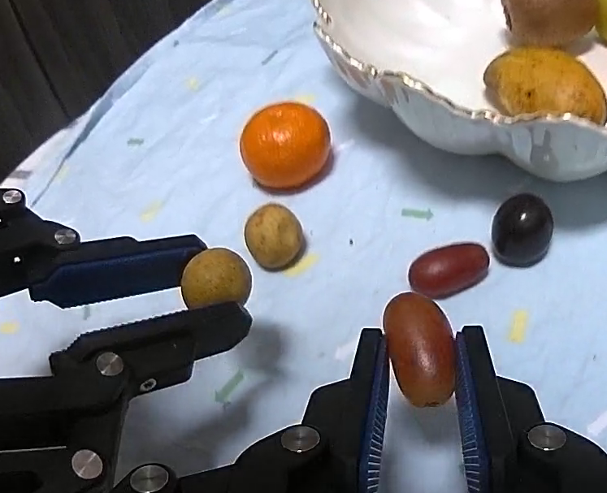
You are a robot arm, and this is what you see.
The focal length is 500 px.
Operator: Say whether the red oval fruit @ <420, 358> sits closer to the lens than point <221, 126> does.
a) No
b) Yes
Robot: b
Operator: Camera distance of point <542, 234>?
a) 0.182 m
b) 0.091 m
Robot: a
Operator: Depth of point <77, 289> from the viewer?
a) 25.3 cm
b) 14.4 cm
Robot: b
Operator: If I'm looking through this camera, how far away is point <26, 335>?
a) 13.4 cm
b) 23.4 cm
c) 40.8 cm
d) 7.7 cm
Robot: b
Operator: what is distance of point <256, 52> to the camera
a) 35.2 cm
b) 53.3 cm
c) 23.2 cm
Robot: a
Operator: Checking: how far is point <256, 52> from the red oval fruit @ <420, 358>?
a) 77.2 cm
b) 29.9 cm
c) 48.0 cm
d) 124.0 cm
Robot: b
